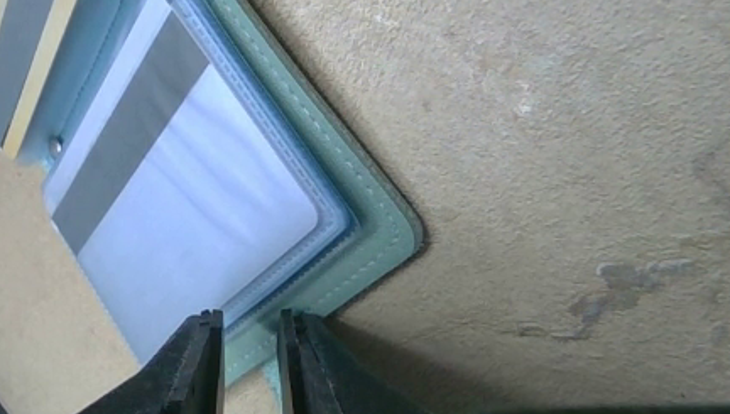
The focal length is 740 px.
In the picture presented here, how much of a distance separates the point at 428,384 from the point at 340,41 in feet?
0.212

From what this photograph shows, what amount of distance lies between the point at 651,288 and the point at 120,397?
2.88 inches

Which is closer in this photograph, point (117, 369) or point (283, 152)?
point (283, 152)

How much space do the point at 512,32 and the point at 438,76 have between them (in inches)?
0.56

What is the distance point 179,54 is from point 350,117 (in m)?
0.036

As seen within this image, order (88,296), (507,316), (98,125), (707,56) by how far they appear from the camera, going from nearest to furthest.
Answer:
(707,56)
(507,316)
(98,125)
(88,296)

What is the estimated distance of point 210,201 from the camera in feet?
0.485

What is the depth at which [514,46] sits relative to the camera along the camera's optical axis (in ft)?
0.347

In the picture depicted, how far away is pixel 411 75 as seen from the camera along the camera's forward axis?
4.66 inches

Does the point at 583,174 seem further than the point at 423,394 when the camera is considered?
No

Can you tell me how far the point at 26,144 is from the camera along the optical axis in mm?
182

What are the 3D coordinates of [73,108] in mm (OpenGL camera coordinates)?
(-73, 25, -176)

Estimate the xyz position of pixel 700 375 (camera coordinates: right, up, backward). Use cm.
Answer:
(4.5, -2.3, -10.7)

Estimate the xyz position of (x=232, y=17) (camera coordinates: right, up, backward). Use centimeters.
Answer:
(-2.4, 3.5, -13.1)

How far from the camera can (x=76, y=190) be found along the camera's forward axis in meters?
0.179

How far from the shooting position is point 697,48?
9.2 centimetres

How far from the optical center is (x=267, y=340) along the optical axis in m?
0.160

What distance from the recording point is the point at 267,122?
0.429 feet

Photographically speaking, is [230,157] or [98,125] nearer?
[230,157]

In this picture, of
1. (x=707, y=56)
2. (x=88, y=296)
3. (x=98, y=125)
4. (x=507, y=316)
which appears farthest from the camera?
(x=88, y=296)

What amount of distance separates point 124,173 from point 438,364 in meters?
0.081

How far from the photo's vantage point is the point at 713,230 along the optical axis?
99mm
